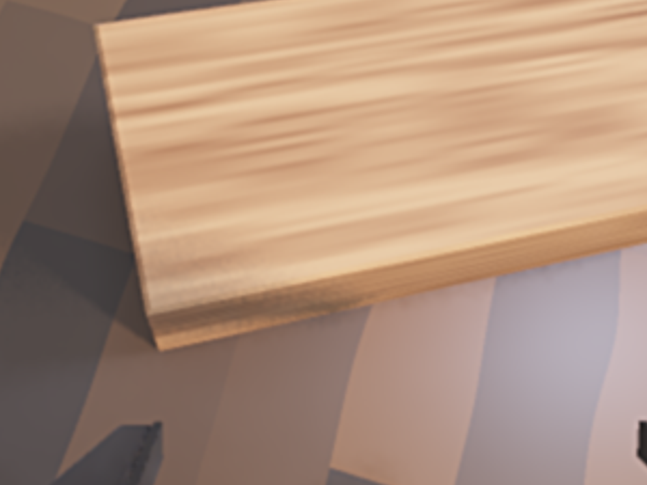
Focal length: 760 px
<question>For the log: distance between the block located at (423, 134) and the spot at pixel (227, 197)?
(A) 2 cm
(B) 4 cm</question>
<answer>(B) 4 cm</answer>
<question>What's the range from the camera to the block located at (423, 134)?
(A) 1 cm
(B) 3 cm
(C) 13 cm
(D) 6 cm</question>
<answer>(C) 13 cm</answer>
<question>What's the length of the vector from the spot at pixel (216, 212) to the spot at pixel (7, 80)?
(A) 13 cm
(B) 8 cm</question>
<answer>(B) 8 cm</answer>
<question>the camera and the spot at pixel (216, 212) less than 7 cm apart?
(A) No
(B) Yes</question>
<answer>(A) No</answer>
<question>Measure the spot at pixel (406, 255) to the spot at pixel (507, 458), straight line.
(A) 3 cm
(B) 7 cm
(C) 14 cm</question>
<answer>(B) 7 cm</answer>
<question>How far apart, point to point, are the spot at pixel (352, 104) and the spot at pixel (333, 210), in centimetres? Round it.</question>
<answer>2 cm</answer>
